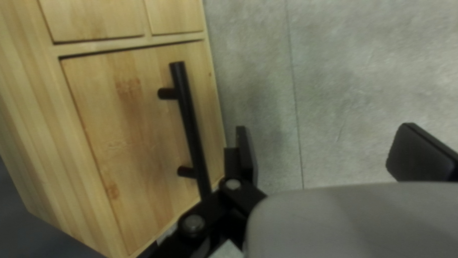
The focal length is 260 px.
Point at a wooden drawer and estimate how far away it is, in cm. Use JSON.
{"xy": [81, 20], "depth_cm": 15.7}
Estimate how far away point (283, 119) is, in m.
0.26
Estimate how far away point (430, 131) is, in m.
0.20
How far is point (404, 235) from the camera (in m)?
0.07
